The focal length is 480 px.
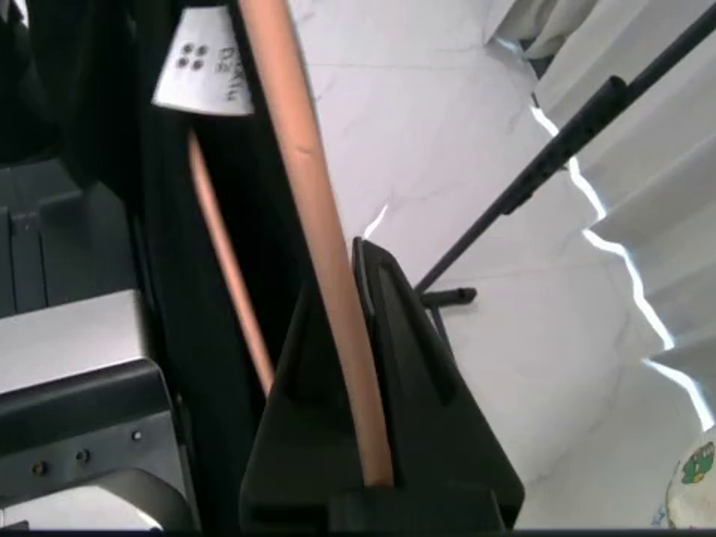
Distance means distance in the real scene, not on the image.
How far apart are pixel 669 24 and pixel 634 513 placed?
4.015ft

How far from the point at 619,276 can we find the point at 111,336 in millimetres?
1520

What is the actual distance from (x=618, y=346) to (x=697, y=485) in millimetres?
944

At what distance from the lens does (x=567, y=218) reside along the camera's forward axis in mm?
1553

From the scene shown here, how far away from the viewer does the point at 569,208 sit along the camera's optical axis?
1.573m

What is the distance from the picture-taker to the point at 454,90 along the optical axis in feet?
5.422

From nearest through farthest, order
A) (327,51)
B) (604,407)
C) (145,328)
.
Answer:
(145,328), (604,407), (327,51)

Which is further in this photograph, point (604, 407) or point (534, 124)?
point (534, 124)

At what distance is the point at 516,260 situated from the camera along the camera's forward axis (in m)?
1.437

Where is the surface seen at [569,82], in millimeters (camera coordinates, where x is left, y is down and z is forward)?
(-668, -596, 1610)

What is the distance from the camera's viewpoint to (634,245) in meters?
1.514

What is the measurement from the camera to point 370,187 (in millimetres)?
1405

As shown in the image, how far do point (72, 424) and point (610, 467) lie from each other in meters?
1.291

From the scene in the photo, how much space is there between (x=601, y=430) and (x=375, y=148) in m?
0.974

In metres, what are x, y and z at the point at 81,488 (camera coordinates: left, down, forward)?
(0.167, 0.133, 0.272)

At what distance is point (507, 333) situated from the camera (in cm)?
132.1

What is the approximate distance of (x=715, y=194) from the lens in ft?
4.270

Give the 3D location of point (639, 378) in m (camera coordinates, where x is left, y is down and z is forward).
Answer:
(-0.747, 0.294, 1.366)

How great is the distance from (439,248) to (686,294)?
67.4cm

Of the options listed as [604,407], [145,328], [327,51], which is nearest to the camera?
[145,328]

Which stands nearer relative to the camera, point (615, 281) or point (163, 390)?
point (163, 390)

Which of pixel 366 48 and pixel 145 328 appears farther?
pixel 366 48

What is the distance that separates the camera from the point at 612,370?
1.357 meters
